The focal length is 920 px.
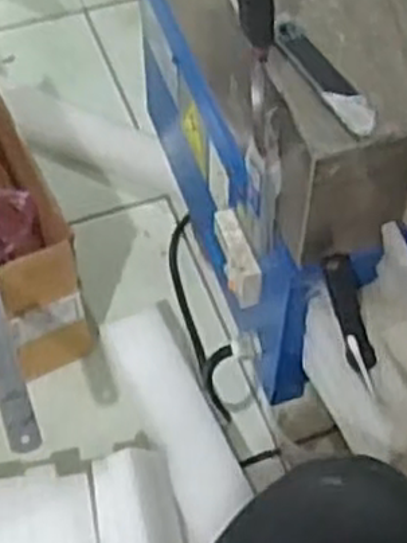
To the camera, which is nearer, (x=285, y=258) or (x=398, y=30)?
(x=398, y=30)

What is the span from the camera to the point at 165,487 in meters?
1.014

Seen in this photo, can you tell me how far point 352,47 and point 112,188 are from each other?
0.824m

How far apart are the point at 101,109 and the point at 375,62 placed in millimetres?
917

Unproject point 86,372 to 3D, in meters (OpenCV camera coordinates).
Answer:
(-0.147, 0.127, 1.169)

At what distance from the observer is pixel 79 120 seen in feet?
4.556

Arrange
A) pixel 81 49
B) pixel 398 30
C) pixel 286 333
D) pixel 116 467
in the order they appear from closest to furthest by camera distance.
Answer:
pixel 398 30, pixel 286 333, pixel 116 467, pixel 81 49

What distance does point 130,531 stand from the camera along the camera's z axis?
0.950 m

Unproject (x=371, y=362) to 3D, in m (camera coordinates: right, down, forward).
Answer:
(0.109, 0.059, 0.595)

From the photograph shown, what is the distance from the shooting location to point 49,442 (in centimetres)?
112.6

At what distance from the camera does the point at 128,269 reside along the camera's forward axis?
1.253m

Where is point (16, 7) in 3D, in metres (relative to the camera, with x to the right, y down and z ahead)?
(-0.306, -0.434, 1.516)

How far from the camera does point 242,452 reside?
1.105m

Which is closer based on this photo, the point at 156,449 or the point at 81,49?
the point at 156,449

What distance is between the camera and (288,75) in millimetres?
525

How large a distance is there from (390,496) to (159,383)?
2.091 feet

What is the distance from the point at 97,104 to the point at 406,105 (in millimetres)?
955

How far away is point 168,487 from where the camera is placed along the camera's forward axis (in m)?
1.019

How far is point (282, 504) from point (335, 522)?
0.101ft

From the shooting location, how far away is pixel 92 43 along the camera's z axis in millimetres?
1474

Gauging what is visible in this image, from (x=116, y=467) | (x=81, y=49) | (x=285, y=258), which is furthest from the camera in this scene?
(x=81, y=49)

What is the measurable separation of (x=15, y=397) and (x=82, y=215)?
0.494 metres

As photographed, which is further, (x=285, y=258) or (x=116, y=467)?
(x=116, y=467)
